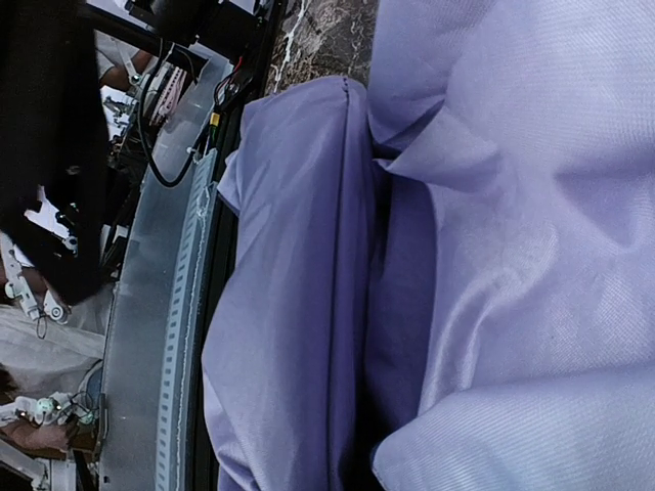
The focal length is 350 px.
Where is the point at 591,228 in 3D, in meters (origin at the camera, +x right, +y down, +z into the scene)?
(0.075, -0.005, 0.076)

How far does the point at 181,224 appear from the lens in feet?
1.181

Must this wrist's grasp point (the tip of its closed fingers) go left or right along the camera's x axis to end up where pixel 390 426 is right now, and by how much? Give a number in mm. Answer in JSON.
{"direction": "right", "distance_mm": 23}

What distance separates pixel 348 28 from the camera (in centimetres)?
21.9

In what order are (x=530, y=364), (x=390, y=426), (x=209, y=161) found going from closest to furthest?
(x=530, y=364), (x=390, y=426), (x=209, y=161)

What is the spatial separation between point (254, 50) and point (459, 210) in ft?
1.098

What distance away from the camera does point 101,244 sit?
106 millimetres

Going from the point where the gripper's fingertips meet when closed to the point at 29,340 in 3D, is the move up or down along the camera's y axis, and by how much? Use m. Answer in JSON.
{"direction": "down", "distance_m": 0.176}

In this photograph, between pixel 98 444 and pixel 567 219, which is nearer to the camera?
pixel 567 219

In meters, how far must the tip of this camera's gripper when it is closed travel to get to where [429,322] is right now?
0.047

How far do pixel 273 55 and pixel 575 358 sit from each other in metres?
0.352

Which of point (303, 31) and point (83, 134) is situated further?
point (303, 31)

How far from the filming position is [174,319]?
29.8cm

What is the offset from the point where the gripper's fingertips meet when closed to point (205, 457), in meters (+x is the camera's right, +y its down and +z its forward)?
(-0.076, 0.090, 0.105)

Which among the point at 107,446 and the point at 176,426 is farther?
the point at 107,446

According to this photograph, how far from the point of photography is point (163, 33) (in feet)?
0.987

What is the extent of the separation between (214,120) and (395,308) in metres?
0.350

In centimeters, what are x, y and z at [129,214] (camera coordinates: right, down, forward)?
(-42.9, -7.3, 71.7)

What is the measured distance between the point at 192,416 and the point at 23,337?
2.433 ft

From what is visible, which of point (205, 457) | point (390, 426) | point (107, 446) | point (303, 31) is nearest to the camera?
point (390, 426)

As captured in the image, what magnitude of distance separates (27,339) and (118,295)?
0.342m

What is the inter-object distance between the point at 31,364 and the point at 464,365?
944 mm

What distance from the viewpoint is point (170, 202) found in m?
0.433

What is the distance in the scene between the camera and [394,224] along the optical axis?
0.127 meters

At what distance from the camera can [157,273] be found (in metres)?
0.393

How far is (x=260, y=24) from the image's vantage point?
35.2 cm

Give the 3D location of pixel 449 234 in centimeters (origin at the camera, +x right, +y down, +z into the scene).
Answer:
(4.4, -0.4, 11.3)
